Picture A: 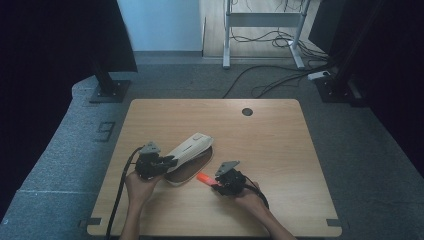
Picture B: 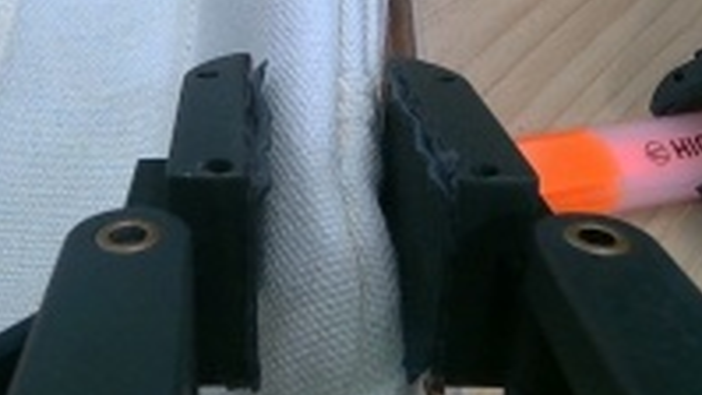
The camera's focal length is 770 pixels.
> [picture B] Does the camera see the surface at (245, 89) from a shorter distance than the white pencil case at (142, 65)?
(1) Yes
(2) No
1
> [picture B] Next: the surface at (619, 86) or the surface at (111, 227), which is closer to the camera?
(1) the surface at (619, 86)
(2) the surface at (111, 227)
2
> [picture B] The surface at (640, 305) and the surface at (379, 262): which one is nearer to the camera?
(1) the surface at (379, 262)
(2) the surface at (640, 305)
2
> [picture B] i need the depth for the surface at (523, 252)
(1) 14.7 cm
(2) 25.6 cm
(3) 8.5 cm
3
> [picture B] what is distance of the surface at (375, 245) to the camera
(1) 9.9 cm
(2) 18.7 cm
1
